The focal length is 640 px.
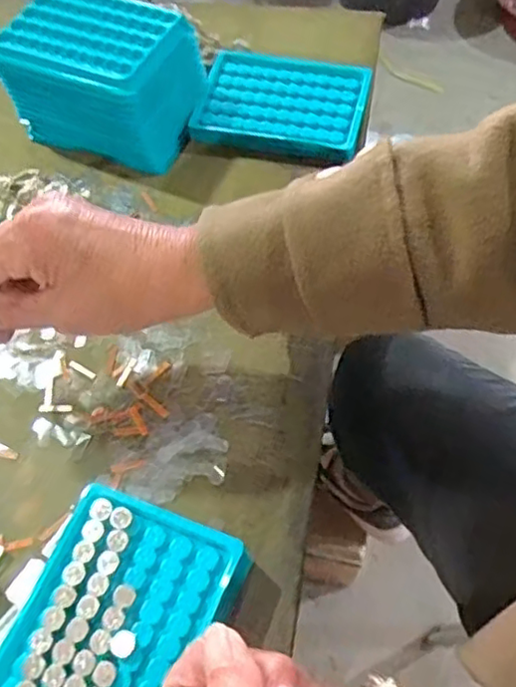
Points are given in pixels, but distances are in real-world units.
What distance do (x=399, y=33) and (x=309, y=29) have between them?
1.32 metres

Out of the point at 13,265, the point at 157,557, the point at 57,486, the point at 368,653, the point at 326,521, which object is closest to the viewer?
the point at 13,265

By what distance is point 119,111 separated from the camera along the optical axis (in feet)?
1.53

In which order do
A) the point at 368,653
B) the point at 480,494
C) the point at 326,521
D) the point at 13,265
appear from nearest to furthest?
the point at 13,265 → the point at 480,494 → the point at 326,521 → the point at 368,653

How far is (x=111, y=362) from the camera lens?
426 mm

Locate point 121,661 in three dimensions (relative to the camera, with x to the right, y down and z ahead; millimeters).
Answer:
(-67, 155, 308)

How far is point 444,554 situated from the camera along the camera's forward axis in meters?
0.48

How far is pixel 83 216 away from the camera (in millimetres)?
317

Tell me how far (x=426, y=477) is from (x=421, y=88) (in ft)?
4.65

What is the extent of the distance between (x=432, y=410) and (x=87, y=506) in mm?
250

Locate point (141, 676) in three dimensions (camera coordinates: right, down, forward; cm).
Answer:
(-5.6, 16.2, 30.8)

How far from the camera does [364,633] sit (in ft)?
3.33

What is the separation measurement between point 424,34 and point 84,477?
170.9 cm

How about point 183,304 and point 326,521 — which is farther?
point 326,521

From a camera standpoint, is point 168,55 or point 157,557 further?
point 168,55

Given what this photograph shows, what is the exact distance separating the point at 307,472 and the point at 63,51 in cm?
34.3

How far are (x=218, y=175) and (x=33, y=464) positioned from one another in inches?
10.17

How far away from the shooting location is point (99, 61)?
46.2 centimetres

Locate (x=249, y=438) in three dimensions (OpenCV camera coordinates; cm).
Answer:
(-0.5, 5.8, 39.3)

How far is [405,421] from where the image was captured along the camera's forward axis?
0.46 meters

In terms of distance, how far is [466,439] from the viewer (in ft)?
1.50

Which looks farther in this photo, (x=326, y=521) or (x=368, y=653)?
(x=368, y=653)

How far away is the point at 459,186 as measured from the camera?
293 mm
